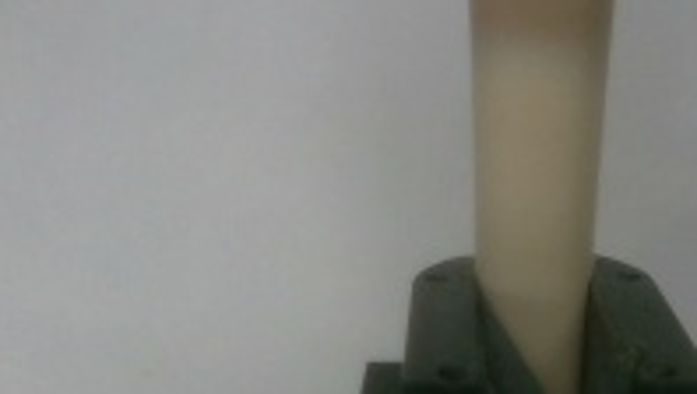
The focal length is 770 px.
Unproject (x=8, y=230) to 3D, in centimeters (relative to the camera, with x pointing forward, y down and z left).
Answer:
(18.6, 0.8, 7.6)

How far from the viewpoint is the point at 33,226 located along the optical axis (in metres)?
0.184

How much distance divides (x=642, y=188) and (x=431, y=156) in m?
0.043

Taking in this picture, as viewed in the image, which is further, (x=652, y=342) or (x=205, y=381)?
(x=205, y=381)

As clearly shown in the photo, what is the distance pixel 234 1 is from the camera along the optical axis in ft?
0.592

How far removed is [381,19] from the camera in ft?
0.552

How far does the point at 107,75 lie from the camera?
18.6 cm

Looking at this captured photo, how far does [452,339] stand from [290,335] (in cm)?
8.2

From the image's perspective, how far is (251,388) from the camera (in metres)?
0.160

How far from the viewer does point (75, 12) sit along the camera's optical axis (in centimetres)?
19.3

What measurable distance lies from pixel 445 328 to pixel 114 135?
0.393 ft

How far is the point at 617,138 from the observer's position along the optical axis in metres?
0.146

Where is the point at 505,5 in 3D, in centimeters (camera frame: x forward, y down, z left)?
(7.2, -1.8, -1.5)

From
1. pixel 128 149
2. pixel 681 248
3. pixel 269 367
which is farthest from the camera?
pixel 128 149

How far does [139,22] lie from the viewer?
0.187 meters

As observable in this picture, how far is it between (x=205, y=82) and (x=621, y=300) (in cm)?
11.7

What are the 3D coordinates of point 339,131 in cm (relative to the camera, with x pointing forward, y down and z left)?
(16.6, -1.3, 0.1)

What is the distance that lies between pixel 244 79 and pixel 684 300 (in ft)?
0.341

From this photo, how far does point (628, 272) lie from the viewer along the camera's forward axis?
0.312ft

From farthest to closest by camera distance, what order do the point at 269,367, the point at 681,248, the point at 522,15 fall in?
1. the point at 269,367
2. the point at 681,248
3. the point at 522,15

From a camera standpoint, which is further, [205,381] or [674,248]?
[205,381]

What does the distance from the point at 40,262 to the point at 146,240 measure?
26 mm

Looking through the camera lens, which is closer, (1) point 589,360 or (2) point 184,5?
(1) point 589,360
